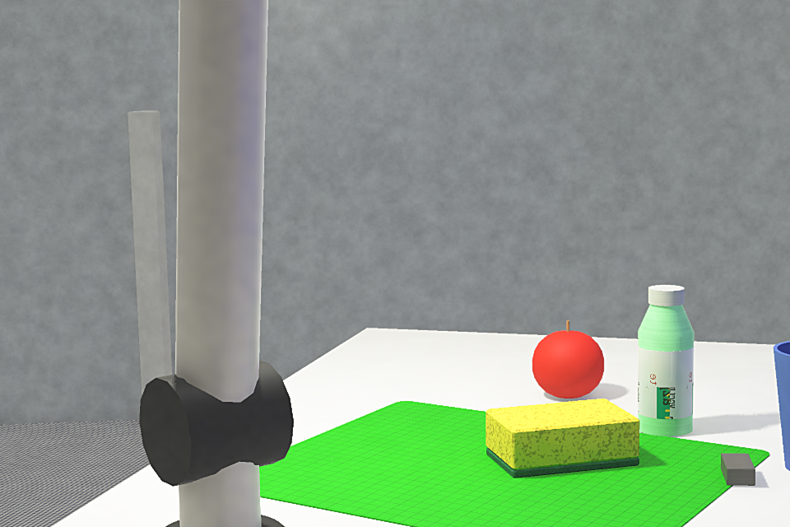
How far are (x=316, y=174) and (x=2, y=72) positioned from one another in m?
1.035

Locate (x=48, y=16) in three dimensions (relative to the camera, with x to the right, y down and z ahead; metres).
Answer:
(-1.081, -0.770, 4.377)

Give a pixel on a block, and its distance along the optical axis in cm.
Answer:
(737, 469), 105.7 cm

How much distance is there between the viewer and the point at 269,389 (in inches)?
33.97

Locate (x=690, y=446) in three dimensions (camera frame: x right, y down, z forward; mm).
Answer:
(245, 152, 1163)

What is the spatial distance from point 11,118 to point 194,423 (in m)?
3.795

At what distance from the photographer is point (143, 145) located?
169.15 inches

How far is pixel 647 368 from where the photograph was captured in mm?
1194

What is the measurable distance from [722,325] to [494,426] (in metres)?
3.671

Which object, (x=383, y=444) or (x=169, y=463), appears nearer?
(x=169, y=463)

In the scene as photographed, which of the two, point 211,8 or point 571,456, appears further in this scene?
point 571,456

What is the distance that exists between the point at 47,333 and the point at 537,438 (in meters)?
3.658

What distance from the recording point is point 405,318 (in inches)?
180.64

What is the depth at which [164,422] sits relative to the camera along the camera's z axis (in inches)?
33.42

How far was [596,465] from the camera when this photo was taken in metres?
1.104

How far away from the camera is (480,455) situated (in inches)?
45.27

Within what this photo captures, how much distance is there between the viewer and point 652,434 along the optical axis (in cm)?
119.9

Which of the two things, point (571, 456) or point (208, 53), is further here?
point (571, 456)
